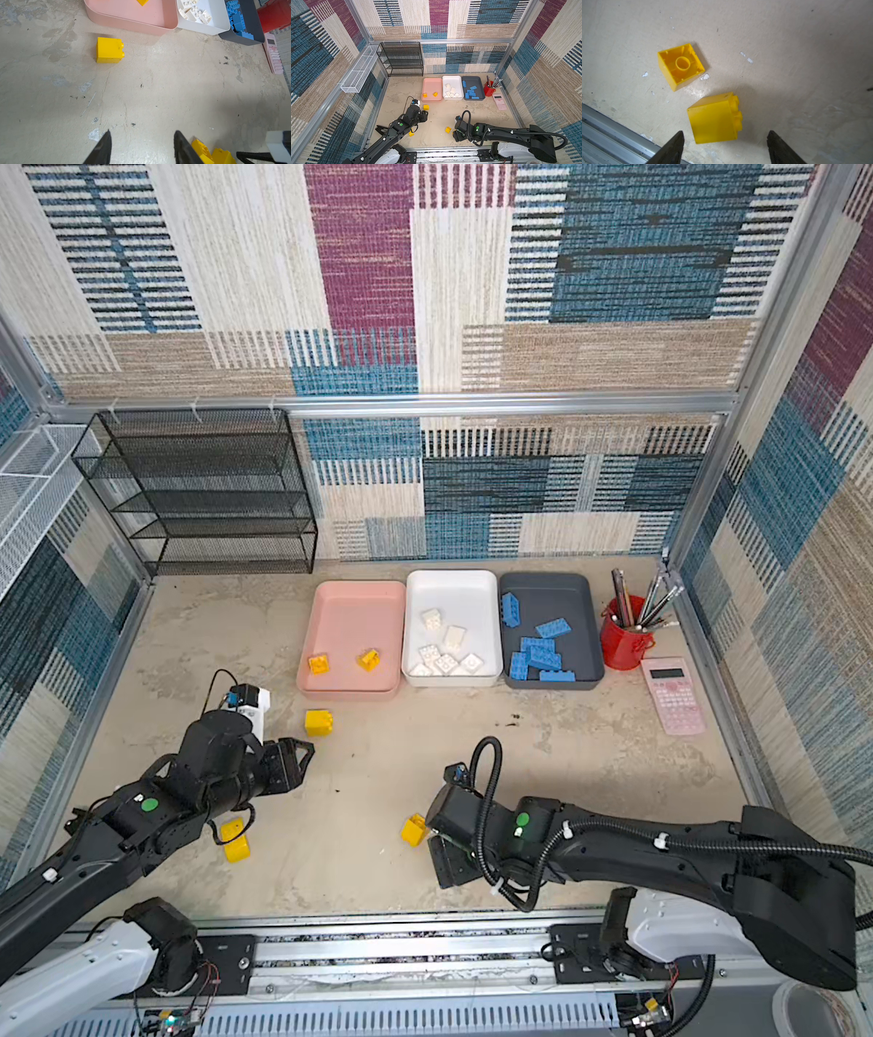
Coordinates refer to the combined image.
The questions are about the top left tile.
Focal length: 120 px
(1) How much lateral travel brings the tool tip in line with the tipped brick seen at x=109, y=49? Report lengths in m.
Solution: Left by 0.051 meters.
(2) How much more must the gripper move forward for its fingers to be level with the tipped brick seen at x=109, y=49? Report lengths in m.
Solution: 0.128 meters.
